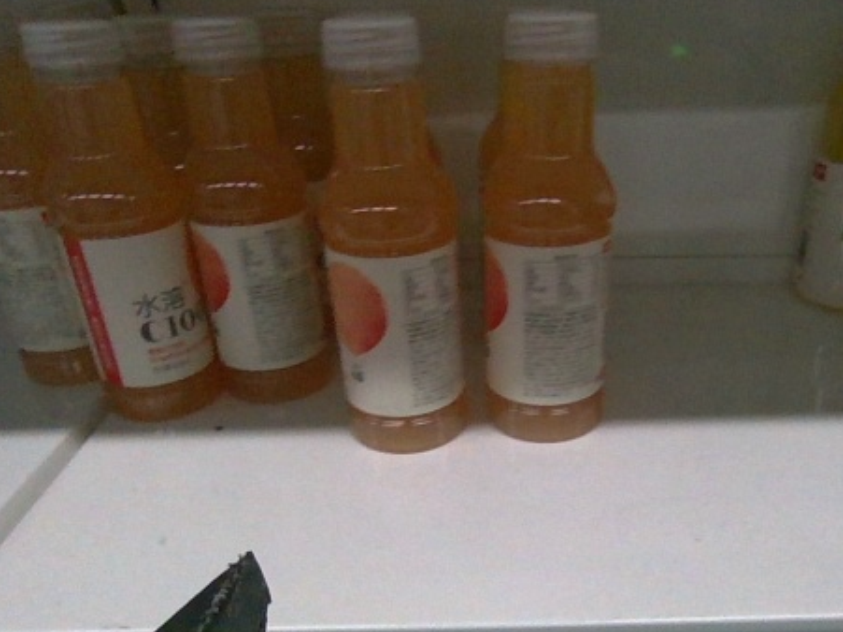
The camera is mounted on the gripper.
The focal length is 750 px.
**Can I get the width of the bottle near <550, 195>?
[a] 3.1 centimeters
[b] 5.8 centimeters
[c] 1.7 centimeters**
b

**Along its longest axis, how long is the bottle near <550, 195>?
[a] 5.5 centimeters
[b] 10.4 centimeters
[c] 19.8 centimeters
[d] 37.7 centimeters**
c

